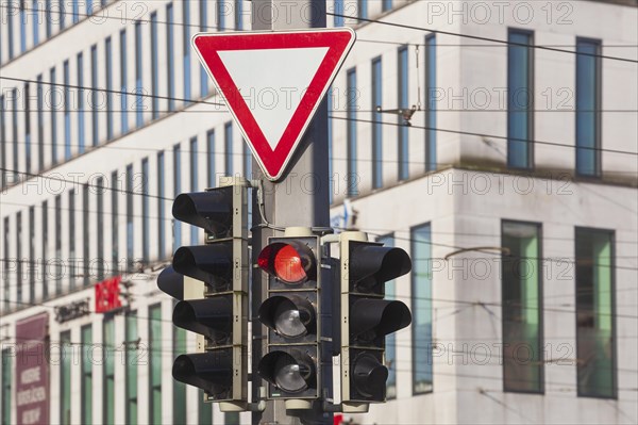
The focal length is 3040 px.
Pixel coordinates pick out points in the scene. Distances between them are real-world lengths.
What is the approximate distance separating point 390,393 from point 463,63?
9101 mm

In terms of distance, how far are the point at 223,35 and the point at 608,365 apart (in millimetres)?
60311

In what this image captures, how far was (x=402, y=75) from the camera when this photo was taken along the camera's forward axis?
75.8 m

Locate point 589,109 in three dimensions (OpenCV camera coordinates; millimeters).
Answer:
(6707, -2556, 75302)

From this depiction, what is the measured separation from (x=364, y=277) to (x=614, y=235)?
60.9 metres

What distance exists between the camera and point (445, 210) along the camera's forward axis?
73.2 m

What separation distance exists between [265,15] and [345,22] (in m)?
59.9

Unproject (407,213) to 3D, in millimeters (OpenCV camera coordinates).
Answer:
(2200, 26, 75302)

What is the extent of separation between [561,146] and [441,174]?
11.6 ft

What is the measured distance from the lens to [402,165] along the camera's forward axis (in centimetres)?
7555

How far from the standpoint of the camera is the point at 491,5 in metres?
72.7

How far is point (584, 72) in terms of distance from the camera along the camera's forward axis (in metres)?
75.3

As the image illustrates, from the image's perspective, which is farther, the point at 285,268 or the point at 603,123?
the point at 603,123

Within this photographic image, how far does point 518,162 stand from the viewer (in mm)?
74193

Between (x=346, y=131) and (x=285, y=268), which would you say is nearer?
(x=285, y=268)

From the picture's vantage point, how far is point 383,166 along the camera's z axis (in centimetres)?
7671

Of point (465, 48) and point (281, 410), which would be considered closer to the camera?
point (281, 410)

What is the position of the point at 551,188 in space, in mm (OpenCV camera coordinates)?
(5677, -598, 74244)

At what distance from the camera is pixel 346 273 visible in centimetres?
1598

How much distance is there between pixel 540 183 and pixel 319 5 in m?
57.9

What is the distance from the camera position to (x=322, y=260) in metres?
16.0
